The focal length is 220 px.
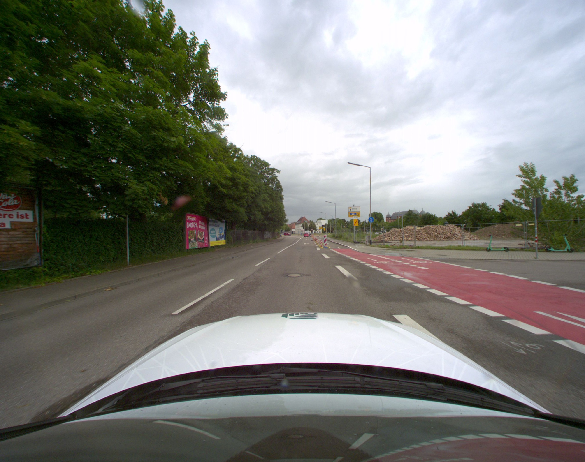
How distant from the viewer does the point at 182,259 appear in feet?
39.3

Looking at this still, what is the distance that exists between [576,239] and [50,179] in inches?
1230

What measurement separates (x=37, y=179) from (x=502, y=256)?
2069 cm

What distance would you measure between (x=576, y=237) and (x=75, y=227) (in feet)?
93.2

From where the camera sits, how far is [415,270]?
810 centimetres

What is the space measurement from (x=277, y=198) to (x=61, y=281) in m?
40.2

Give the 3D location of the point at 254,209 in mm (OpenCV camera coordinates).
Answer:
(-5192, -2424, 26929)

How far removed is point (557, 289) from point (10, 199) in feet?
49.4

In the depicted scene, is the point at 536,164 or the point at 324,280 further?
the point at 536,164

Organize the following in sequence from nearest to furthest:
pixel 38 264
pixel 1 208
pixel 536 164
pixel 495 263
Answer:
pixel 1 208, pixel 38 264, pixel 495 263, pixel 536 164

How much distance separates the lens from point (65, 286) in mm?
6355

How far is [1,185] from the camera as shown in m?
5.72

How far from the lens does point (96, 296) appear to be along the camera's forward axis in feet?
18.9

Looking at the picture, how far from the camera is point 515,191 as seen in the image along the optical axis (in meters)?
17.4

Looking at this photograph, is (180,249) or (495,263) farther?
(180,249)

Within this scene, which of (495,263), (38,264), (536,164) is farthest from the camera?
(536,164)

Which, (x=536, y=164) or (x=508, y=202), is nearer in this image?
(x=536, y=164)

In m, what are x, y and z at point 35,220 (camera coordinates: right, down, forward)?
(-8.36, -0.28, 7.02)

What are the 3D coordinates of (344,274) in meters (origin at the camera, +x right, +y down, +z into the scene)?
(1.66, 1.53, 7.54)

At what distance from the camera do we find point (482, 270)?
783 centimetres

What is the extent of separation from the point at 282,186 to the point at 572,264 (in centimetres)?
3540

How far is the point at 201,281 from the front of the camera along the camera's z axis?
6828 millimetres

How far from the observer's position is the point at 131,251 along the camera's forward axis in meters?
10.7
